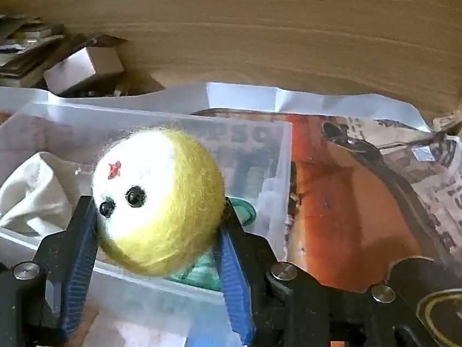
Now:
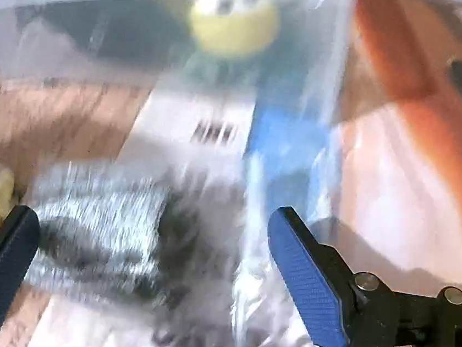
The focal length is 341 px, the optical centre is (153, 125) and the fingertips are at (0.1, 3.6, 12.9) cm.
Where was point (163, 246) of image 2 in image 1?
out of view
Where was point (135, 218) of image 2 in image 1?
out of view
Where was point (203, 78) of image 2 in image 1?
[141, 307]
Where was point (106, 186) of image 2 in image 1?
out of view
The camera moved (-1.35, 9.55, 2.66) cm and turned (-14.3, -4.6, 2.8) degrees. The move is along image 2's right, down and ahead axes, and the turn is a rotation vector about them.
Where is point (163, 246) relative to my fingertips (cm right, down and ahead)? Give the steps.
Same point in image 1: out of view, so can't triangulate
Depth by eye ≈ 11.3 cm
Right of the camera ≈ 0.3 cm
Down from the camera ≈ 4.2 cm
From the fingertips = (right, down, depth) - fingertips = (0.3, 4.2, 11.3) - (0.1, 3.6, 12.9) = (0.2, 0.6, -1.6) cm
Would the fingertips close on that exact spot? yes
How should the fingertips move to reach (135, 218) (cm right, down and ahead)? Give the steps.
Same point in image 1: out of view, so can't triangulate
Depth by eye ≈ 11.5 cm
Right of the camera = (x - centre x) * depth / focal length = (135 - 153) * 11.5 / 341 = -0.6 cm
Down from the camera = (y - centre y) * depth / focal length = (218 - 125) * 11.5 / 341 = 3.1 cm
From the fingertips = (right, down, depth) - fingertips = (-0.6, 3.1, 11.5) - (0.1, 3.6, 12.9) = (-0.7, -0.5, -1.4) cm
Would the fingertips close on that exact spot? yes
